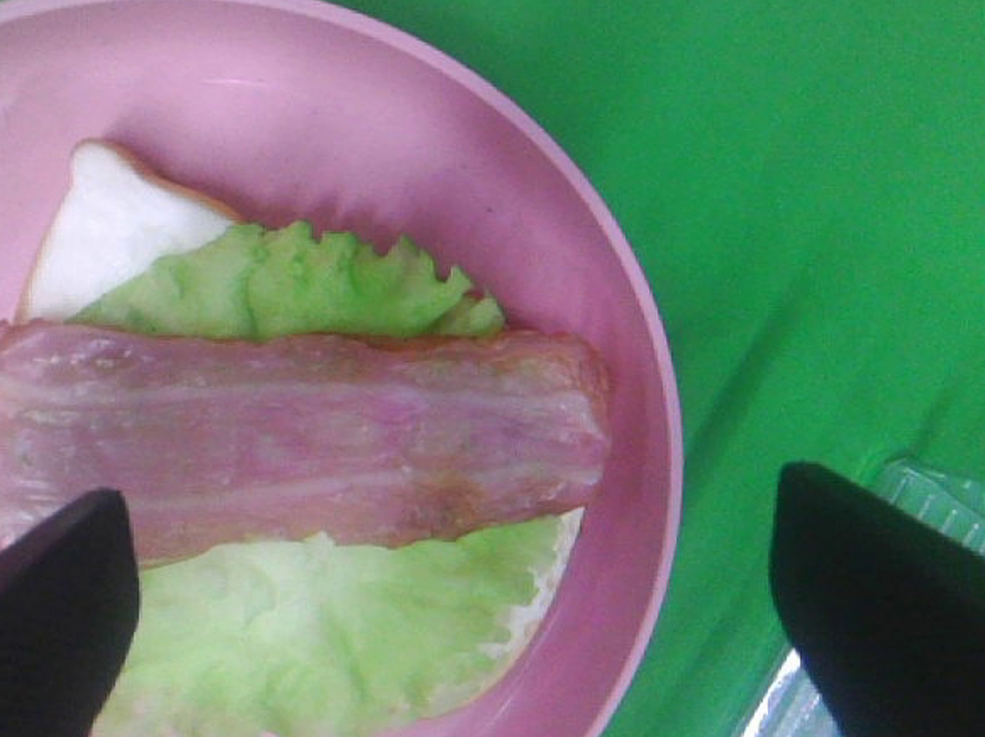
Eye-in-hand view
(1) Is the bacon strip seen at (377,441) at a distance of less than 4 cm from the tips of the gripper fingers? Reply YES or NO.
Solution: NO
